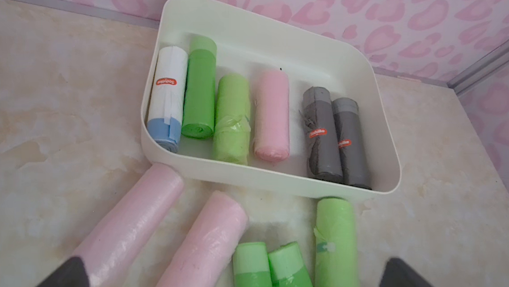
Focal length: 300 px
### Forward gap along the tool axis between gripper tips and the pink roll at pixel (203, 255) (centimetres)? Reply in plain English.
Approx. 15 centimetres.

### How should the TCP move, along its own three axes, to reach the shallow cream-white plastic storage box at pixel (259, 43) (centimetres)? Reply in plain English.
It's 4 centimetres to the right, 6 centimetres down and 44 centimetres forward in the gripper's frame.

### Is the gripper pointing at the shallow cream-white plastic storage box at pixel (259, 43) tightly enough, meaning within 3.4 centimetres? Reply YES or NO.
NO.

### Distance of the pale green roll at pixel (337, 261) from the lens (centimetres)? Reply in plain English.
Roughly 35 centimetres.

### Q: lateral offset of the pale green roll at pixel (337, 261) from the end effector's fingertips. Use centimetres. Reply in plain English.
Approximately 12 centimetres to the right.

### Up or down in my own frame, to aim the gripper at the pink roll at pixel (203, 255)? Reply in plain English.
In gripper coordinates, the vertical direction toward the pink roll at pixel (203, 255) is down.

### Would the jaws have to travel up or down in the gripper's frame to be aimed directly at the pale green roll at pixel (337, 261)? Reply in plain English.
In the tool frame, the vertical direction toward the pale green roll at pixel (337, 261) is down.

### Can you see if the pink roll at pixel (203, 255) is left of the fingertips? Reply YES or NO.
YES.

